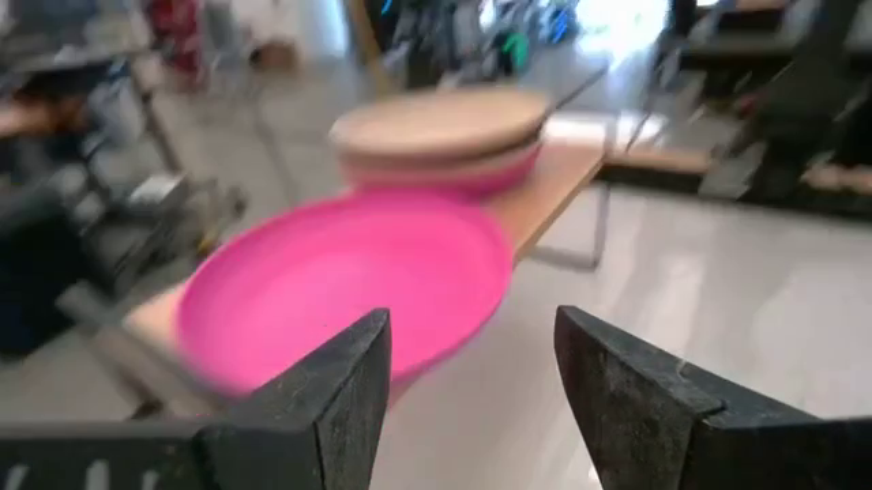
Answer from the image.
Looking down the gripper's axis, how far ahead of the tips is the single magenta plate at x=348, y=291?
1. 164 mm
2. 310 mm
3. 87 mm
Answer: 1
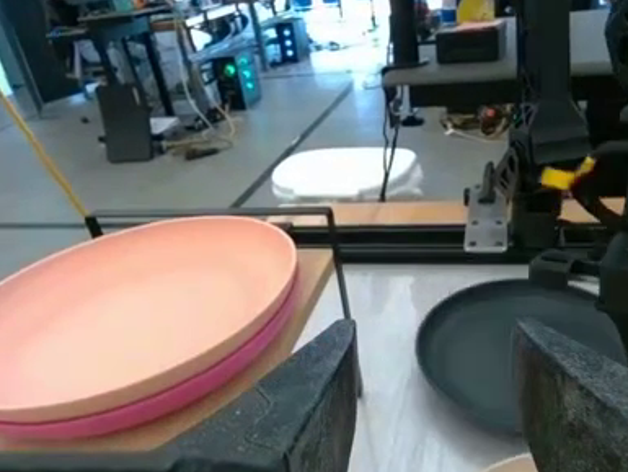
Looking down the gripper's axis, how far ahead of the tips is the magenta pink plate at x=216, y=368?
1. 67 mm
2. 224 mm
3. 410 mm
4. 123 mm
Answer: 4
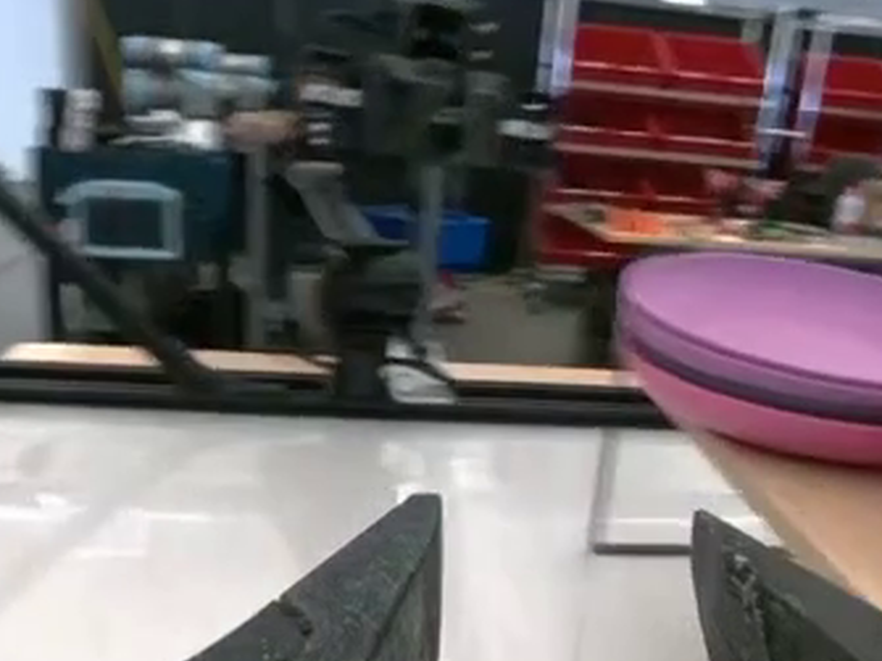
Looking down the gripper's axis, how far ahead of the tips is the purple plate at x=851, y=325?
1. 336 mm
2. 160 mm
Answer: 1
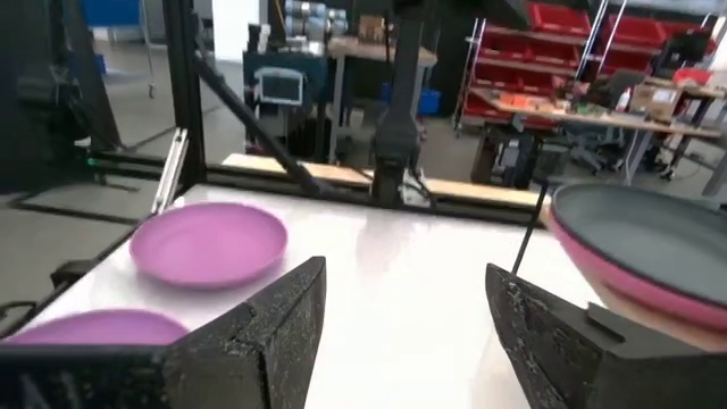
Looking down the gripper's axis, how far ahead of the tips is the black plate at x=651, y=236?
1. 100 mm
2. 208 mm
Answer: 2
